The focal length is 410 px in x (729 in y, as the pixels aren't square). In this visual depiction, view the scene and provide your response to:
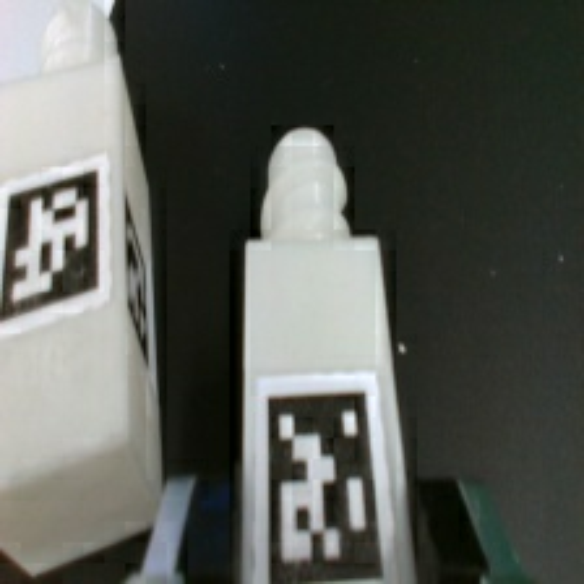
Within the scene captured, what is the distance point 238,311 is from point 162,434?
28 mm

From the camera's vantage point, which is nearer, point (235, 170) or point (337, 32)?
point (235, 170)

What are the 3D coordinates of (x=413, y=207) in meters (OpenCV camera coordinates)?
(0.038, -0.015, 0.134)

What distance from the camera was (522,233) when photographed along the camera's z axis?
0.133 m

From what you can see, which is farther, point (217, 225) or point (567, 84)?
point (567, 84)

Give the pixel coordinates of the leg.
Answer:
(314, 327)

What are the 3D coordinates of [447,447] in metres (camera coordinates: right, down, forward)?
(0.039, 0.023, 0.108)

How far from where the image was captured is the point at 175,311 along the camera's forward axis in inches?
4.60

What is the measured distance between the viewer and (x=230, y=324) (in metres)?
0.117

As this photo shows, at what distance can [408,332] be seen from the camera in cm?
11.9

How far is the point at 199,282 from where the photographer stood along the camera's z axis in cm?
12.0

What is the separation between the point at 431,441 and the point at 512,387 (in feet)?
0.087

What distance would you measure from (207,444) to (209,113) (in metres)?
0.068

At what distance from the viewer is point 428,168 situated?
0.459 feet

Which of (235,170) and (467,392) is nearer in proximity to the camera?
(467,392)

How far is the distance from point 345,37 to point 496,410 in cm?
9.4

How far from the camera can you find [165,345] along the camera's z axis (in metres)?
0.113

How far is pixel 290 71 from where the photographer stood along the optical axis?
0.497 ft
